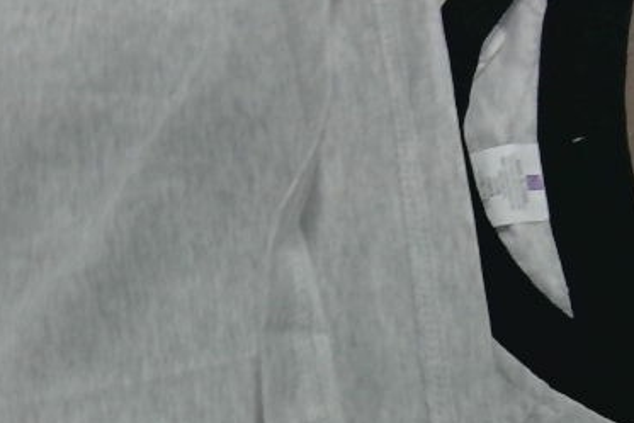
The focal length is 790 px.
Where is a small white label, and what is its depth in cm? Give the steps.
Pixel: (509, 169)
Edge pixels: (503, 147), (516, 222)
Apparent size = sqrt((516 - 503)^2 + (222 - 147)^2) = 76 px
Physical size: about 2.5 cm
Distance from the camera = focal length * physical size / apparent size = 790 * 2.5 / 76 = 26.0 cm
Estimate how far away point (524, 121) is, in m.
0.253
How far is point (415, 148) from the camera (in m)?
0.251
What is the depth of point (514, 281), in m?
0.245
